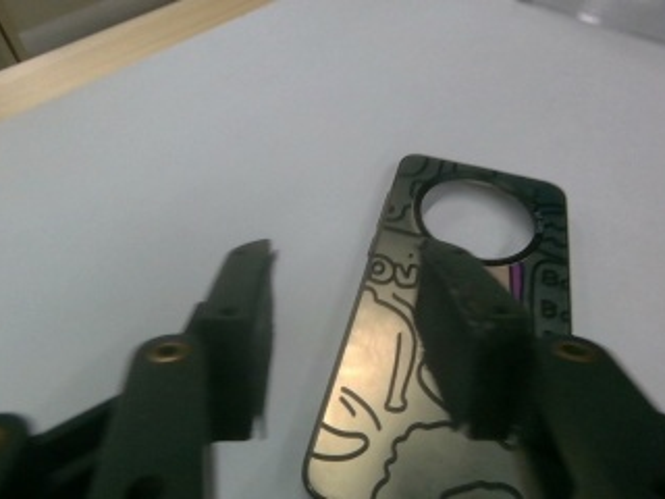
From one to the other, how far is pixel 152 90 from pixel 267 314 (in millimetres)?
242

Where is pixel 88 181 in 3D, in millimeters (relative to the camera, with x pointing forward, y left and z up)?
(226, 127, 35)

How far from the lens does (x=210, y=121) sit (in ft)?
0.853

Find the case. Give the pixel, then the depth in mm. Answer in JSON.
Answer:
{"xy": [381, 354], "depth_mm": 162}

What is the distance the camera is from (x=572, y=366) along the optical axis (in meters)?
0.068

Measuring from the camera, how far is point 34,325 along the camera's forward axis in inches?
6.88

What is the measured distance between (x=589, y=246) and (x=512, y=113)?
0.329 feet

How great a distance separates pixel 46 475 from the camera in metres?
0.060

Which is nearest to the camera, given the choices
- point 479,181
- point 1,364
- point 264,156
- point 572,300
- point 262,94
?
point 1,364

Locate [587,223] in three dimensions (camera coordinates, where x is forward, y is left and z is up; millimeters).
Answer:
(220, -119, 12)

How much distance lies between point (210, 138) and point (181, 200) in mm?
49

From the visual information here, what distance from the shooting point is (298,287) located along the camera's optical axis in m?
0.192

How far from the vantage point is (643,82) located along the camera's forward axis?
0.978 ft

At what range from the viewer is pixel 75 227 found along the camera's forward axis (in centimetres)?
20.7

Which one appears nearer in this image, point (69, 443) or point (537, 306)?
point (69, 443)

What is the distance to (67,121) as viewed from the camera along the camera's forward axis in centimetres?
25.5

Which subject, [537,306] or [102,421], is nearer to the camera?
[102,421]

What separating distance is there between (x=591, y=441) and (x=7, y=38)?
1.548m
